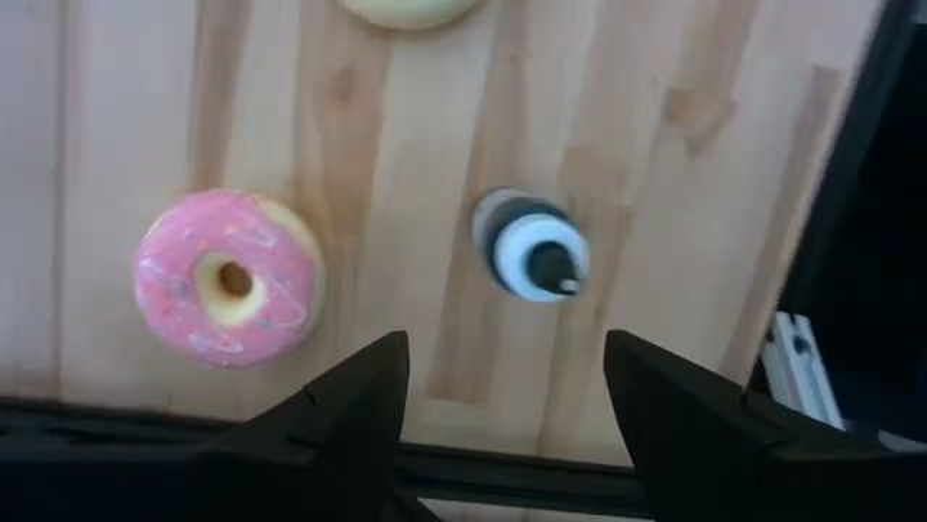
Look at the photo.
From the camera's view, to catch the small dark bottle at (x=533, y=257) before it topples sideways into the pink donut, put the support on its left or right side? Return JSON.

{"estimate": "left"}

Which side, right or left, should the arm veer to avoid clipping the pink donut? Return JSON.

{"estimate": "right"}

